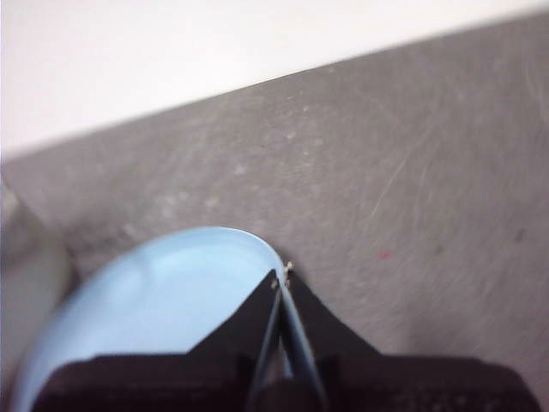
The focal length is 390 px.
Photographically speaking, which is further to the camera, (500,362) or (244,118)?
(244,118)

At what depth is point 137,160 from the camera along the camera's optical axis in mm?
612

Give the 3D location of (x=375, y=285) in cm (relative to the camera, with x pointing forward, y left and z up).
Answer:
(27.0, -6.6, -5.6)

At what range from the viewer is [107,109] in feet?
2.702

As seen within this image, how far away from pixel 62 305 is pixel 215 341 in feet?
0.995

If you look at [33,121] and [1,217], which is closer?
[1,217]

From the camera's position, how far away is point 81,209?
20.84 inches

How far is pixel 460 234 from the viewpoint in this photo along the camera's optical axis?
28.3 centimetres

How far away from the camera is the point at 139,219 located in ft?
1.491

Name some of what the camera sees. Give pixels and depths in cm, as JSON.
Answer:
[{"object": "blue plate", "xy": [171, 291], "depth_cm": 33.0}]

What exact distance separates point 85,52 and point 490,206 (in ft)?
2.538

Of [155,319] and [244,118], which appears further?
[244,118]

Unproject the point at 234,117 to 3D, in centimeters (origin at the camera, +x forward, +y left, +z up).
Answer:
(63.6, 7.7, 14.4)

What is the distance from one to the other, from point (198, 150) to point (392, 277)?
15.08 inches

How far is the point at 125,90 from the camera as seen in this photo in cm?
79.7

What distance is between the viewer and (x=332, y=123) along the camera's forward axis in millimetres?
502

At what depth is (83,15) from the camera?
721 mm

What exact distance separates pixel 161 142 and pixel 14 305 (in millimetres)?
408
